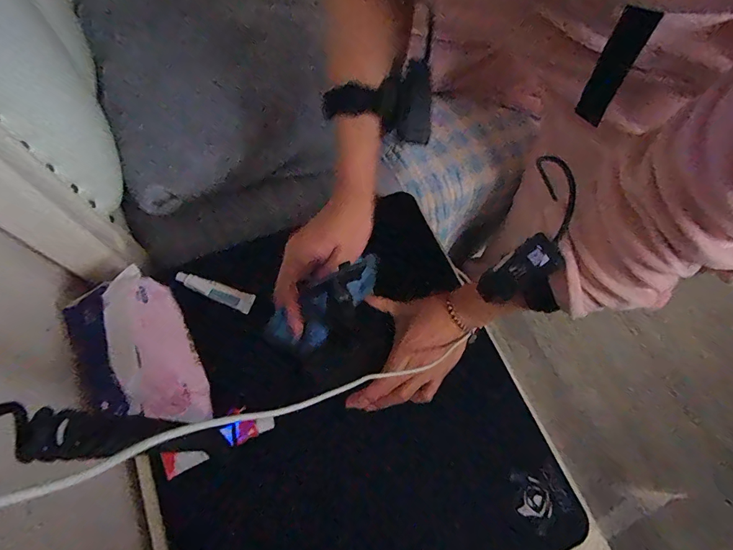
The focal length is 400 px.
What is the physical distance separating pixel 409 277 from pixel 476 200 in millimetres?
252

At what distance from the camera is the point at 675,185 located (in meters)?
0.260

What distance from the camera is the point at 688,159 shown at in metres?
0.245

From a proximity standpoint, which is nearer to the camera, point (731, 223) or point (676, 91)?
point (731, 223)

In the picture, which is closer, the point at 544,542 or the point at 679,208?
the point at 679,208

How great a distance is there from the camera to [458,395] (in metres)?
0.482

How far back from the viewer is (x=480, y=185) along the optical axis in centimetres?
67.5

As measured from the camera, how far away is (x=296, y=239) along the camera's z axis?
389 mm

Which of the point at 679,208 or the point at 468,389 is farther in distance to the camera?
the point at 468,389

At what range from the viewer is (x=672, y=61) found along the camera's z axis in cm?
39.2

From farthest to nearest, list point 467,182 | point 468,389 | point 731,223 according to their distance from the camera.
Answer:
1. point 467,182
2. point 468,389
3. point 731,223

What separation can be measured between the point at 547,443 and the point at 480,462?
7.6cm

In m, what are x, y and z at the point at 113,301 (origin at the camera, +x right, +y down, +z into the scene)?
(-0.250, 0.026, 0.396)

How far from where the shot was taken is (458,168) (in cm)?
65.2

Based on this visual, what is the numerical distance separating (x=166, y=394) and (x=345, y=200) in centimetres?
25.9

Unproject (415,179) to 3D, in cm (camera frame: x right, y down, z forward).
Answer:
(7.8, -15.1, 63.3)

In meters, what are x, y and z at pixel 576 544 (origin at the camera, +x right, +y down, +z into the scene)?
(0.210, 0.269, 0.400)

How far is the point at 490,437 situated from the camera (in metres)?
0.457

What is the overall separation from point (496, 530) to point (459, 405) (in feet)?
0.420

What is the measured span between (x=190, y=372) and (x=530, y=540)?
0.384m

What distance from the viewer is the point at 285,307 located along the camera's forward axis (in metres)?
0.384

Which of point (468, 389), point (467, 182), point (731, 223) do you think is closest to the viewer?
point (731, 223)

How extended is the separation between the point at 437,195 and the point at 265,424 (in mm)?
424
